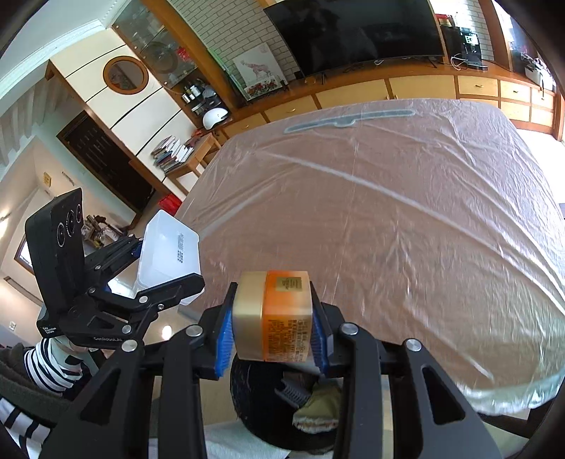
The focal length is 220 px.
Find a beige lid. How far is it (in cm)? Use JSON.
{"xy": [248, 317], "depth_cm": 9.1}
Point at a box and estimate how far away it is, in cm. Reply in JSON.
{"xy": [169, 254], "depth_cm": 16.6}
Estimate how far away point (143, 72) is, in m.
1.475
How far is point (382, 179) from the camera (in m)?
0.230
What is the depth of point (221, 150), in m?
0.529
